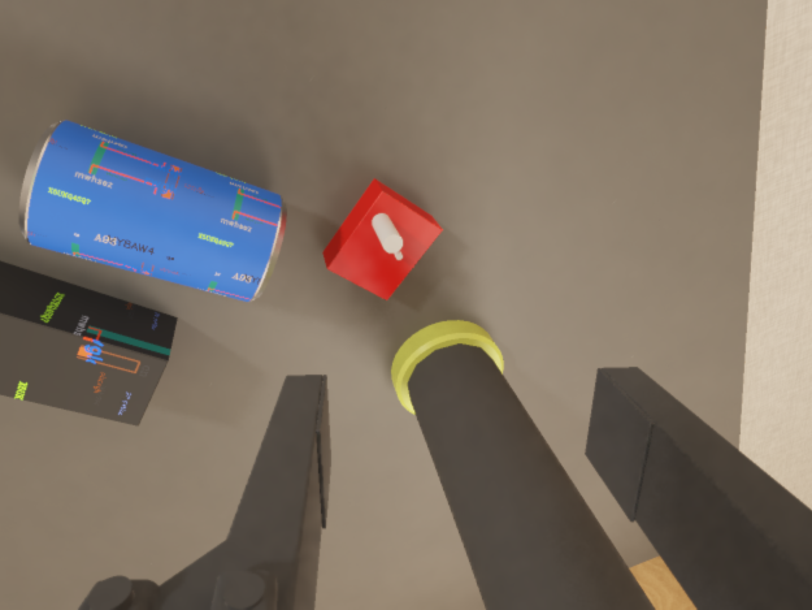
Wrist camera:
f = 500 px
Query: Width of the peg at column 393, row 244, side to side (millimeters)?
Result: 12 millimetres
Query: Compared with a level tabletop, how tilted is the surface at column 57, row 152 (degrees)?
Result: 51 deg
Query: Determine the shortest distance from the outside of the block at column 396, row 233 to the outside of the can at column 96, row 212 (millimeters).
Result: 40 millimetres
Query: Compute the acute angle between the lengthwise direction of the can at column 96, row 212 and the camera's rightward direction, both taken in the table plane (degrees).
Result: 27 deg
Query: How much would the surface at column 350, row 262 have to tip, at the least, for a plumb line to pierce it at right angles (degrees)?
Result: 0 deg
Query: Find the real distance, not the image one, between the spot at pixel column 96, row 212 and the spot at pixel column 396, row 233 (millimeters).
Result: 154 millimetres
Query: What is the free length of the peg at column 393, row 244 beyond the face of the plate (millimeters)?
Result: 32 millimetres
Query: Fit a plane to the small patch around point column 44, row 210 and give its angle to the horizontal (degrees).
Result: 2 deg
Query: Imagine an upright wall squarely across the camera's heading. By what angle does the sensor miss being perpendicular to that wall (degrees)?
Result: 36 deg
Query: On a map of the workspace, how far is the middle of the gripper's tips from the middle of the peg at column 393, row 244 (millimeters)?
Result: 53 millimetres
